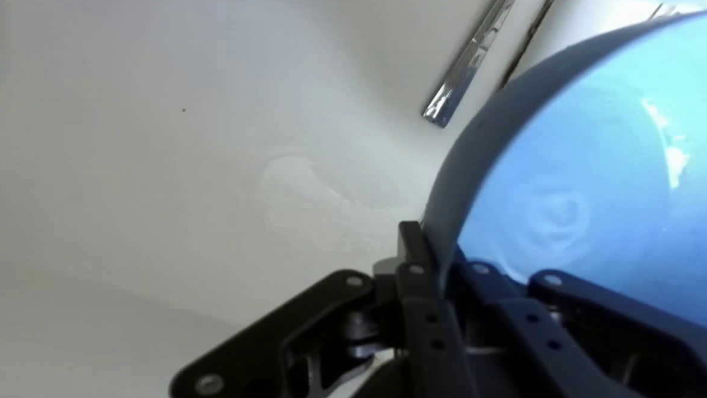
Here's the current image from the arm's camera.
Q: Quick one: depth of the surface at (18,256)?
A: The scene depth at the surface at (18,256) is 252 millimeters.
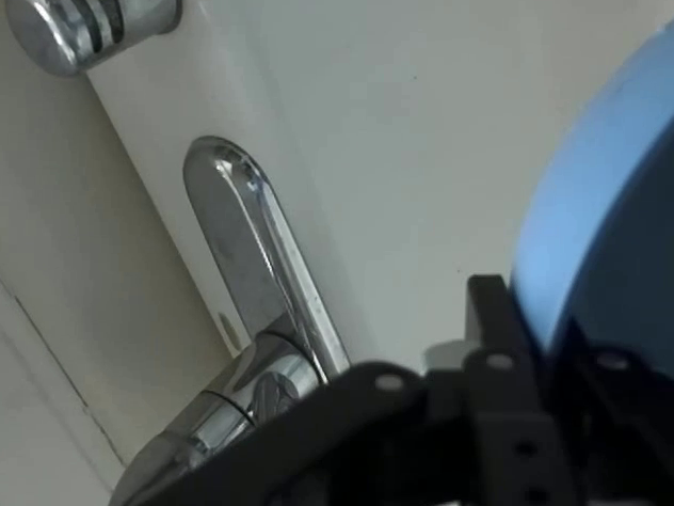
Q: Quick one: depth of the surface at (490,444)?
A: The scene depth at the surface at (490,444) is 98 millimeters.
